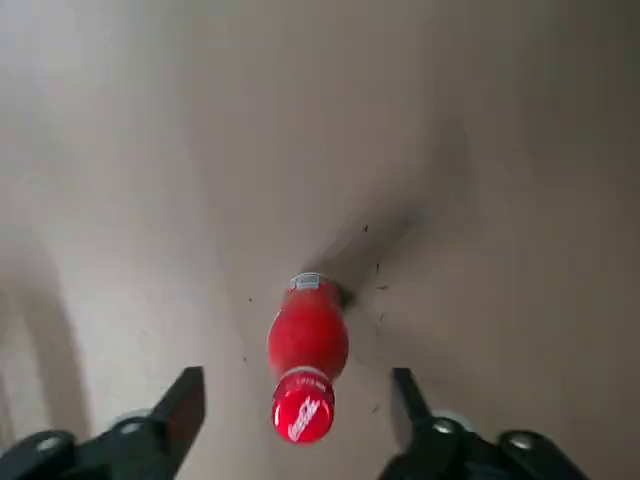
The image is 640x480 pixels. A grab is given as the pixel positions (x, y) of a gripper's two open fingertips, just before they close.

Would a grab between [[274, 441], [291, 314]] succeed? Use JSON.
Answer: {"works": true}

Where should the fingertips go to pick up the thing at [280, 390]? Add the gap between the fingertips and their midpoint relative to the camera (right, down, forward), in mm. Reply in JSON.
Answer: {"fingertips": [[257, 378], [353, 386]], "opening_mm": 49, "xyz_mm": [-8, 71, 195]}

